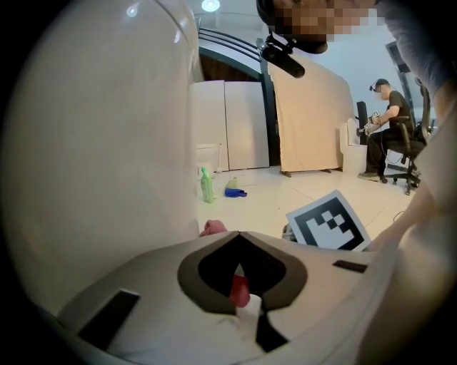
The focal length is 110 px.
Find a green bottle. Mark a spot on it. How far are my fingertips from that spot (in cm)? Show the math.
Where the fingertips would meet: at (241, 230), depth ~ 11.0 cm
Green bottle: at (207, 182), depth ~ 62.2 cm
Ahead = object depth - fingertip depth = 62.2 - 11.0 = 51.2 cm
Right of the fingertips ~ -16.5 cm
Down from the fingertips ~ -4.2 cm
Straight-line distance = sqrt(ahead**2 + right**2 + down**2) = sqrt(51.2**2 + (-16.5)**2 + (-4.2)**2) = 54.0 cm
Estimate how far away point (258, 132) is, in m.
1.762
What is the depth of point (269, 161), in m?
1.876
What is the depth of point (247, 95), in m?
1.614
